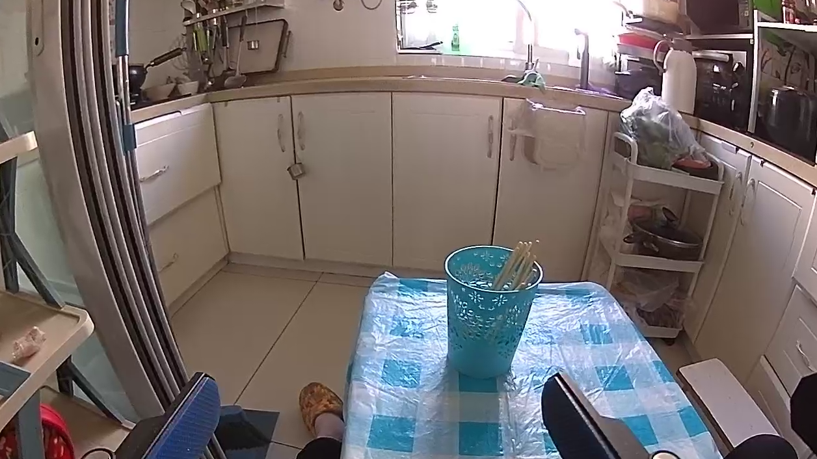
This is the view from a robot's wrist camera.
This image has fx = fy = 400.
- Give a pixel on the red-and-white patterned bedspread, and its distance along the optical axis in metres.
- I can't spot any red-and-white patterned bedspread.
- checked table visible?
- Yes.
